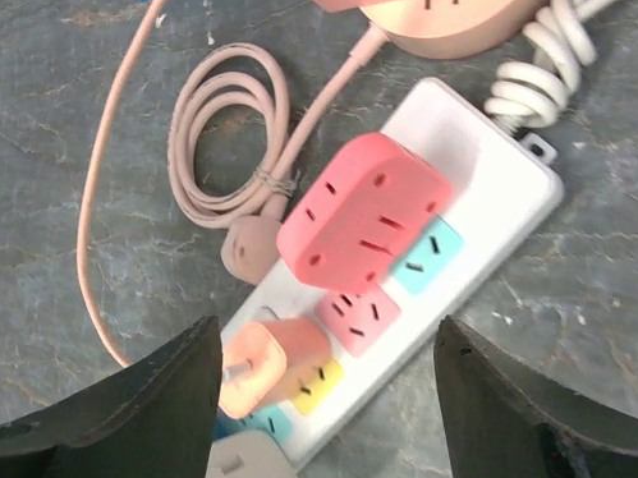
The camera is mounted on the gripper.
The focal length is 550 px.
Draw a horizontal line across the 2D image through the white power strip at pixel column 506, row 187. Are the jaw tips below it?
yes

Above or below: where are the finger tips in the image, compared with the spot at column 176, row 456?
above

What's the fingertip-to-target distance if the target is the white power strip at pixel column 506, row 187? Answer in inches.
approximately 4.6 inches

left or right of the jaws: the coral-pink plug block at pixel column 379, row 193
right

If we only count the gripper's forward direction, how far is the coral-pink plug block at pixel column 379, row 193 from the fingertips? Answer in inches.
approximately 2.7 inches

